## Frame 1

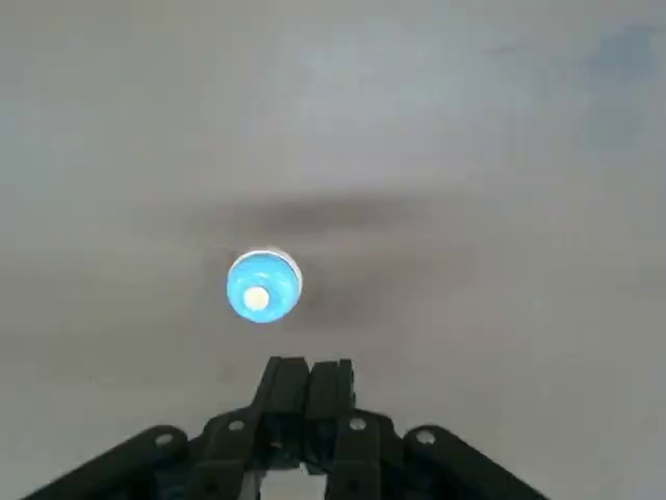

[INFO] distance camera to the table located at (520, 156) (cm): 32.2
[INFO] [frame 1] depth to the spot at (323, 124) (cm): 32.2
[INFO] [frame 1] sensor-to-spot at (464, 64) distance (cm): 30.6
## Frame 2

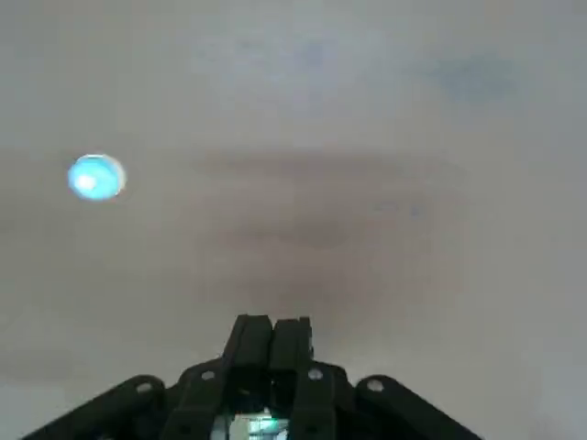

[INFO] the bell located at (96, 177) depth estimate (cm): 46.9
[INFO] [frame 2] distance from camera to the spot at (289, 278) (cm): 55.2
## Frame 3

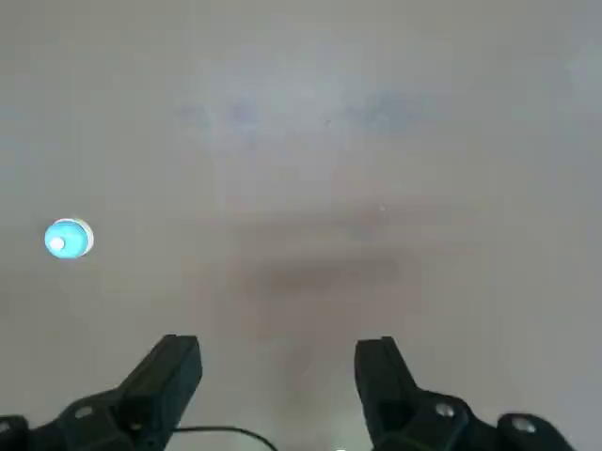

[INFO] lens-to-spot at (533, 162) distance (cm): 55.8
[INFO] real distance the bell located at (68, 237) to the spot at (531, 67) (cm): 73.3
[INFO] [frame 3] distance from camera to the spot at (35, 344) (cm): 61.2
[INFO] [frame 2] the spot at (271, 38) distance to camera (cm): 44.0
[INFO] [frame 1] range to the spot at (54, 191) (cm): 34.2
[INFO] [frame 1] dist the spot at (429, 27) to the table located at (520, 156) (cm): 12.3
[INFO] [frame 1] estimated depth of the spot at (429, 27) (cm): 30.1
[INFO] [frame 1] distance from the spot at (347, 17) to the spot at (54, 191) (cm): 28.2
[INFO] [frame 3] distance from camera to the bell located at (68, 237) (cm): 54.3
